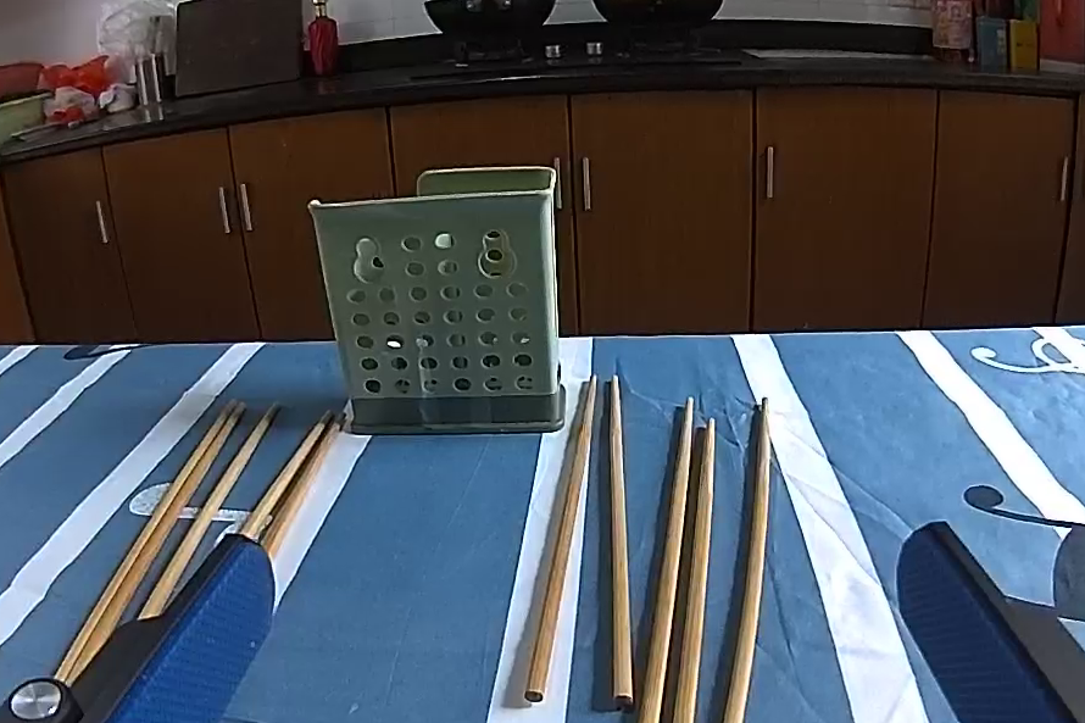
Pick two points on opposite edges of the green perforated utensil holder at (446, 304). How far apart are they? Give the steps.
True size ~ 13.0 cm
Edge pixels: (328, 308), (557, 299)
Apparent size = sqrt((557 - 328)**2 + (308 - 299)**2) = 229 px
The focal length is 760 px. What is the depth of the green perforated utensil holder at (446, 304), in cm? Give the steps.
Depth = focal length * true size / apparent size = 760 * 13.0 / 229 = 43.1 cm
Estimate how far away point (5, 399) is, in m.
0.48
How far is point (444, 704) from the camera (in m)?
0.25
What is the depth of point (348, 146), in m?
1.51
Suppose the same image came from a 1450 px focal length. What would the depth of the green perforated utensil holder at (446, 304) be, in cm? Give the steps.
Depth = focal length * true size / apparent size = 1450 * 13.0 / 229 = 82.3 cm
